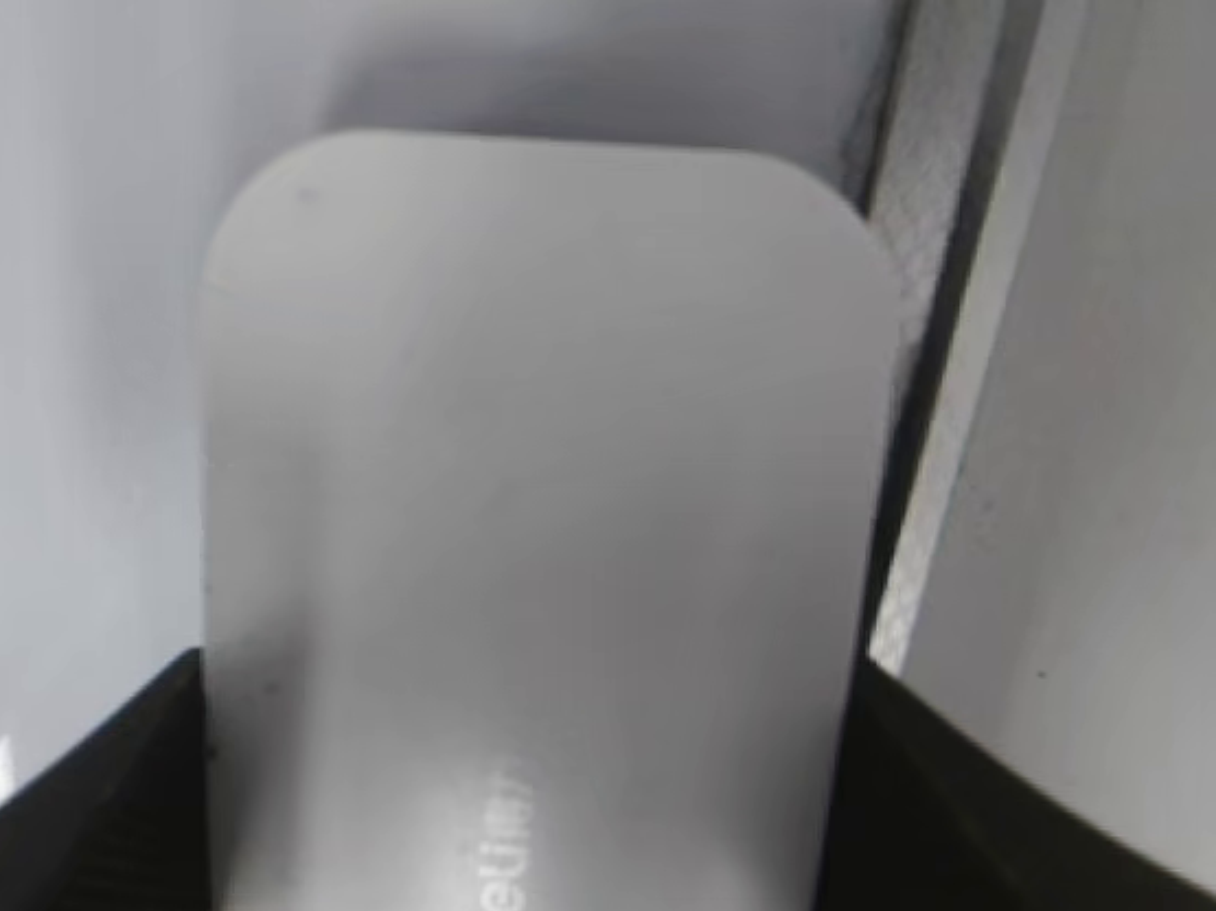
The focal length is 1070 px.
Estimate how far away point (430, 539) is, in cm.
9.6
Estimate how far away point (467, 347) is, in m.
0.092
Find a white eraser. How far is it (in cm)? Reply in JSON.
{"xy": [537, 548], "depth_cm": 9.6}
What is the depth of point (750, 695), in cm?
9.8
